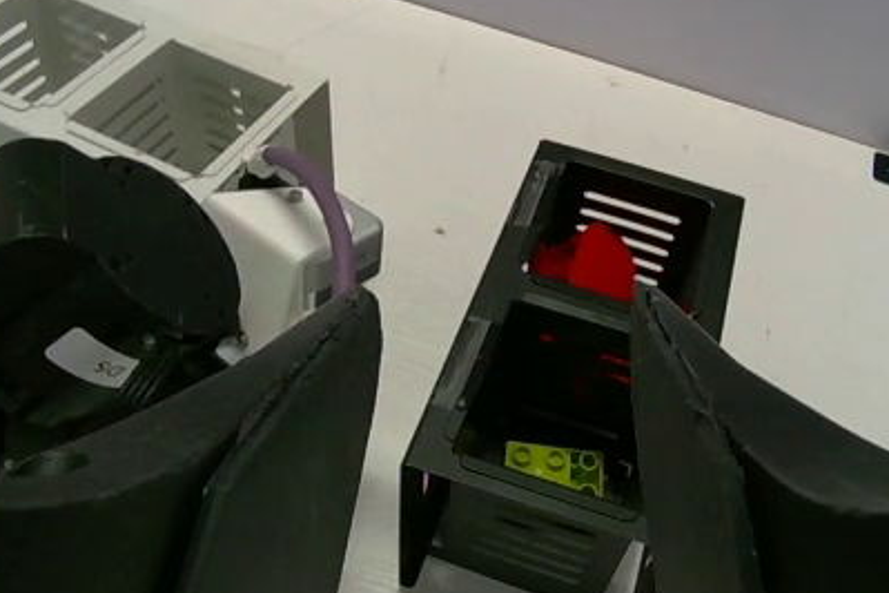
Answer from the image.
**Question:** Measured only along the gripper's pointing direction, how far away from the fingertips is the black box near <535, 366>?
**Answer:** 4.7 inches or so.

